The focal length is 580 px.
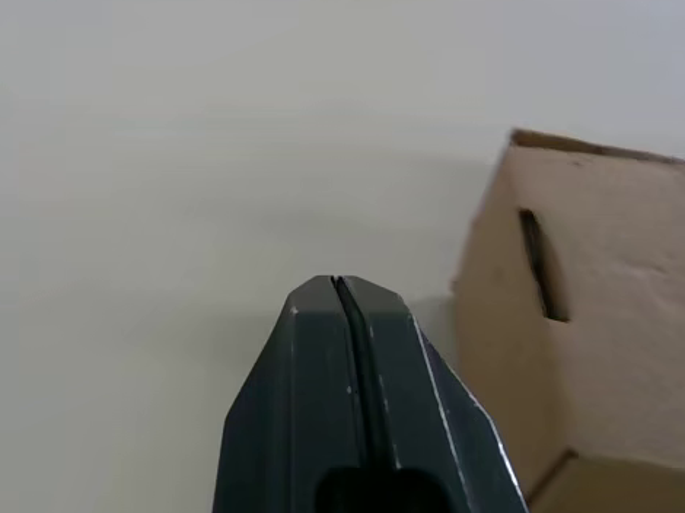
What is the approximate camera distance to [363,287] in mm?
82

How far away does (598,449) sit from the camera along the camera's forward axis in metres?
0.09

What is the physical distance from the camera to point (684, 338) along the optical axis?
11.2 centimetres

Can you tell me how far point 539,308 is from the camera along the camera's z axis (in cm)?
11.9

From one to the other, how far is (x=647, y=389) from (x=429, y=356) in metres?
0.05

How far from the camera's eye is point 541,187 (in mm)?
147

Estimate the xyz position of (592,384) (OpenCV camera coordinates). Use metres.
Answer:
(0.043, 0.022, 0.102)

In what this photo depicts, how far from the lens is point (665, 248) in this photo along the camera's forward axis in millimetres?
132

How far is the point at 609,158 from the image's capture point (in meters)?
0.16

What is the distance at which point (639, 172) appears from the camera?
0.15m

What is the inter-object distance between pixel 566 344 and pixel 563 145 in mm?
72

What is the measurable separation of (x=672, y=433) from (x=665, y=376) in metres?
0.01

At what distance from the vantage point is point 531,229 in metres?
0.14

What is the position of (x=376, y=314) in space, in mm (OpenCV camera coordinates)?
(4, 7, 73)

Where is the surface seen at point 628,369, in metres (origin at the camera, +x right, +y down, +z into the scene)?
(0.050, 0.020, 0.105)
